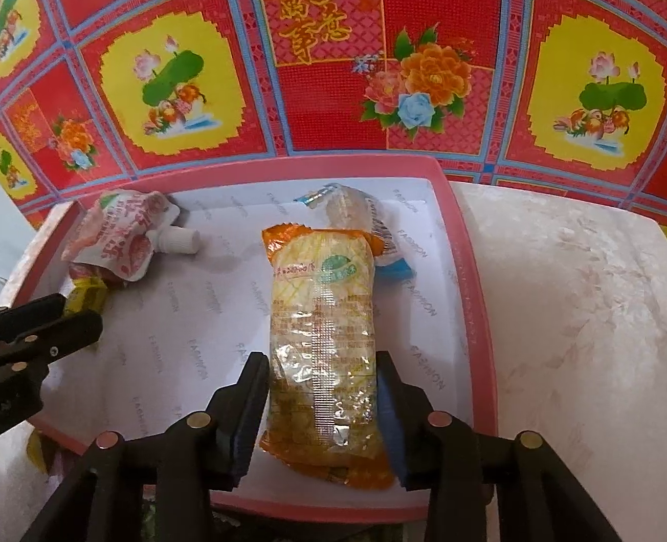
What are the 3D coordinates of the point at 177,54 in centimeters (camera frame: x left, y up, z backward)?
(9.8, 14.0, -14.7)

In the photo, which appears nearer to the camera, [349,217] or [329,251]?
[329,251]

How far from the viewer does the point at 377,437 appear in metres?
0.098

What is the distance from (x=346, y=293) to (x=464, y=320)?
5.6cm

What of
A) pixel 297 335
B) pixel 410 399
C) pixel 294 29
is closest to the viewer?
pixel 410 399

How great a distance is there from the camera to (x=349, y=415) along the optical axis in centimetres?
10.1

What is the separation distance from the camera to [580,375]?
0.363 feet

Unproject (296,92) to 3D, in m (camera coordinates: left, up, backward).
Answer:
(0.022, 0.110, -0.171)

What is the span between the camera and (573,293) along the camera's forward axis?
0.137 metres

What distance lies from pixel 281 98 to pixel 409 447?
194mm

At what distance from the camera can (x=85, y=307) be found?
145 mm

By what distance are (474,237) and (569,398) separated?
0.104 metres

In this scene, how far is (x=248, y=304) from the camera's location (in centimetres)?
15.4

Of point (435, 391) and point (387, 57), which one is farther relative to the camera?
point (387, 57)

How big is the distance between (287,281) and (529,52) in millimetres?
182

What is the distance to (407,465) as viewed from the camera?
0.210 ft

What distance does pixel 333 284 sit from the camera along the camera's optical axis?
115 mm

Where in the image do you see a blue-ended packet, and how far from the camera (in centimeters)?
(362,212), 15.3 centimeters
